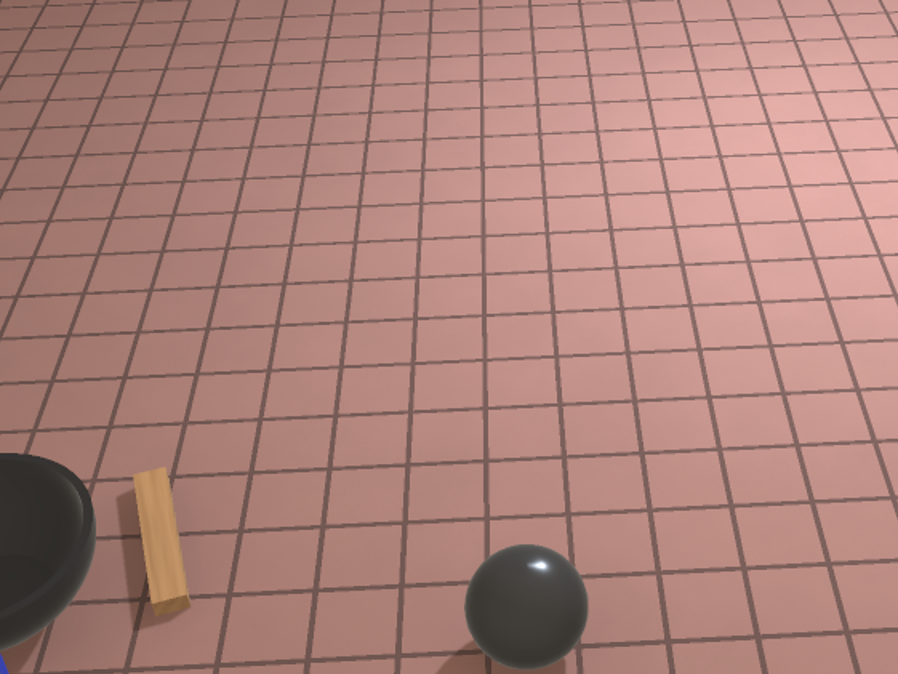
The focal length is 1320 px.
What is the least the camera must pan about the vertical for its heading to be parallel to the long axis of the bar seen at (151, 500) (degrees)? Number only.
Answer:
12
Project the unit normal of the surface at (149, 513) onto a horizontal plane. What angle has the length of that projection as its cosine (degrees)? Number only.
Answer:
90
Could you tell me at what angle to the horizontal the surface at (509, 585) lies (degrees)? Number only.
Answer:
23
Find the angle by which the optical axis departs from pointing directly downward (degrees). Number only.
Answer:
51
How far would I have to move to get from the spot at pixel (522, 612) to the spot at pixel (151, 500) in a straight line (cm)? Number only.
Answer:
17.2
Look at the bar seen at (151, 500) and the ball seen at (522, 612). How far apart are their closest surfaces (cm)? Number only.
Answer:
10.6
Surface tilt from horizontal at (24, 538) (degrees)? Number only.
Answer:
43
